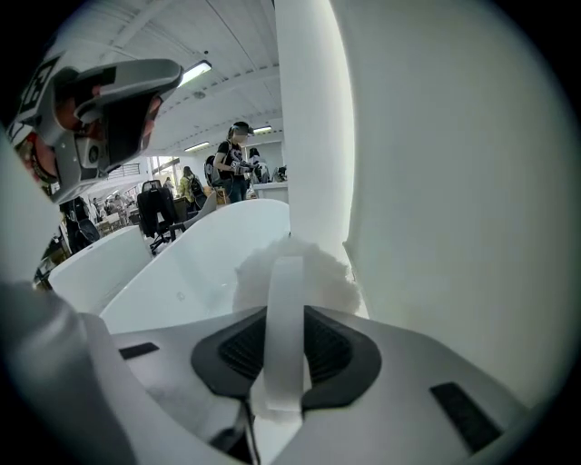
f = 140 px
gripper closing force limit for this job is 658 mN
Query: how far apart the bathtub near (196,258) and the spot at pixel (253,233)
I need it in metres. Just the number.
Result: 0.42
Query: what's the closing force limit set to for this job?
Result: it's set to 658 mN.
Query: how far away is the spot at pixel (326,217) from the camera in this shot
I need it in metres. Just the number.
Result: 0.37
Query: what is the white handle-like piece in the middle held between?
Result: it's held between the two black ribbed gripper pads.
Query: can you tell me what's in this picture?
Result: a wrist camera view of a gripper holding a white object with a fluffy white end near a white tub-like basin, with people and chairs in a big bright room behind.
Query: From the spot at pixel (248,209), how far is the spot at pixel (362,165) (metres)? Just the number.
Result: 0.90
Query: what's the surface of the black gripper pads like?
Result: they have ridged, ribbed lines on them.
